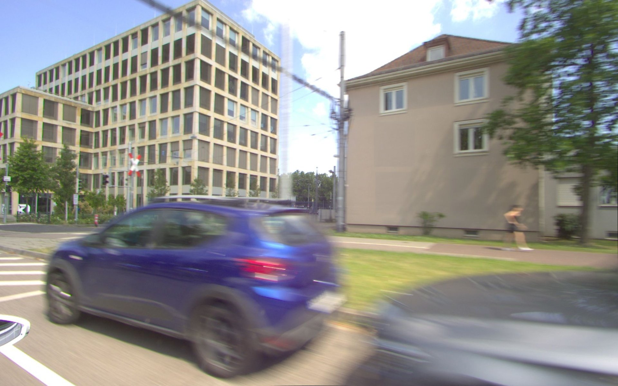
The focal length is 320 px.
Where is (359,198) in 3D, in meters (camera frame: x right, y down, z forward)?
(3.46, -0.02, 21.70)

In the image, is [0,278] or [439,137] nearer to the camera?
[0,278]

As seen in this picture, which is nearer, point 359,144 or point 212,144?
point 359,144

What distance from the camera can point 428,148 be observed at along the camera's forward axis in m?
19.6

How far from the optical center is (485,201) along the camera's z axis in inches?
710

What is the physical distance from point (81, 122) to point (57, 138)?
4940 mm

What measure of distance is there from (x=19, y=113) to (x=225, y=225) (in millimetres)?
65094

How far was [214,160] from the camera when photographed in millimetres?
47815

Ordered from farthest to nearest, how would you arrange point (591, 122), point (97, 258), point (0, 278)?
point (591, 122) > point (0, 278) > point (97, 258)

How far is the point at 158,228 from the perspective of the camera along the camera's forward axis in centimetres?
331

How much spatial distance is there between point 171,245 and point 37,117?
64.9m

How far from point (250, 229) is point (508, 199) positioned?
18.5 meters

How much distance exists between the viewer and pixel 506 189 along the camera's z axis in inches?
686

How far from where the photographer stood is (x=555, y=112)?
1323cm

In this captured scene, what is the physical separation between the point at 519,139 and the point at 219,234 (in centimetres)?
1521

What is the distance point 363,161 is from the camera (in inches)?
853

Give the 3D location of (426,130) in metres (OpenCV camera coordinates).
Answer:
(7.27, -4.09, 19.66)

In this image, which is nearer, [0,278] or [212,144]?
[0,278]

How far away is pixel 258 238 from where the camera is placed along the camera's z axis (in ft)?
9.18

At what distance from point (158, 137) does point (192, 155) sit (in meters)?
8.80

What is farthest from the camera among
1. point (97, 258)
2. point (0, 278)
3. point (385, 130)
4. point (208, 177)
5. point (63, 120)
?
point (63, 120)

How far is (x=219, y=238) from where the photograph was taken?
114 inches

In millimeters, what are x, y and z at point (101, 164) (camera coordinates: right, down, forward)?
(-37357, -5959, 56905)
